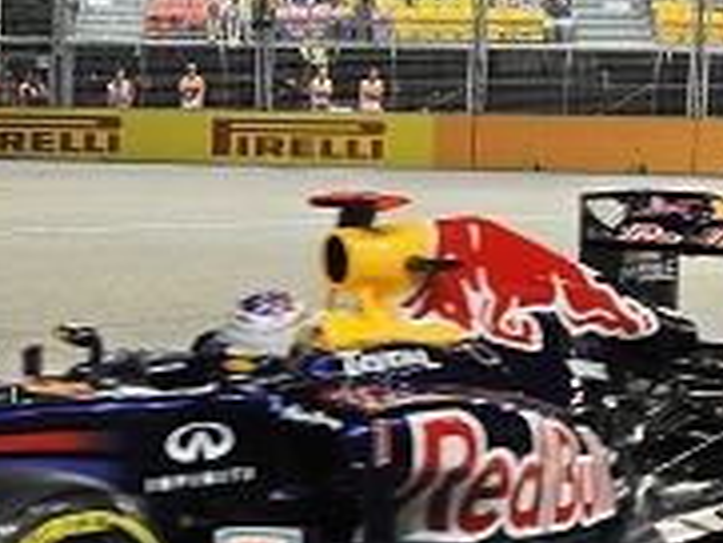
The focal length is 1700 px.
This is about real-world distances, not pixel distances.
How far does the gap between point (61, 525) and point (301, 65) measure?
20.8 metres

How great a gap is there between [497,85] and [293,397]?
19775 mm

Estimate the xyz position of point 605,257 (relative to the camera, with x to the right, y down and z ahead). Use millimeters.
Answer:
(797, -54, 5956)

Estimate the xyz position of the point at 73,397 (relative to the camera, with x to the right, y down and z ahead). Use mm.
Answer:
(-619, 275, 3660)

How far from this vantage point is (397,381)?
4.42 meters

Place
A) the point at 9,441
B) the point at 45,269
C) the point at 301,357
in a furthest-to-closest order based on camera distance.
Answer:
the point at 45,269, the point at 301,357, the point at 9,441

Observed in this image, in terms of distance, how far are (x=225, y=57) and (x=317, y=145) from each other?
1.90 meters

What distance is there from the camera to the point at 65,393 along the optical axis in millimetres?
3693

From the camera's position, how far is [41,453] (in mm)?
3519

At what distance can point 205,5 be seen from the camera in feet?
79.2

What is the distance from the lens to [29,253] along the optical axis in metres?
11.3

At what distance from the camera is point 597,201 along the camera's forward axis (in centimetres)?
599

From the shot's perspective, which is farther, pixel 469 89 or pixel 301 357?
pixel 469 89

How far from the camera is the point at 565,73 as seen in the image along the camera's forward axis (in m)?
23.4

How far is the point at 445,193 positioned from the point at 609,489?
13725 mm

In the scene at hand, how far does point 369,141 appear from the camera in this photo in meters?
23.0

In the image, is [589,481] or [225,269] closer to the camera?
[589,481]

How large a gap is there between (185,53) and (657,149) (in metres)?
6.44

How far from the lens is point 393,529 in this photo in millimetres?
3965

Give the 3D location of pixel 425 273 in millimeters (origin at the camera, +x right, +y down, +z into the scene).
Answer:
(165, 3, 4709)

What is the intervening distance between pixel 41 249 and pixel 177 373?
764 centimetres

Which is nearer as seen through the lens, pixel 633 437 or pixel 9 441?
pixel 9 441

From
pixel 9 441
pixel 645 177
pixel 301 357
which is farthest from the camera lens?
pixel 645 177
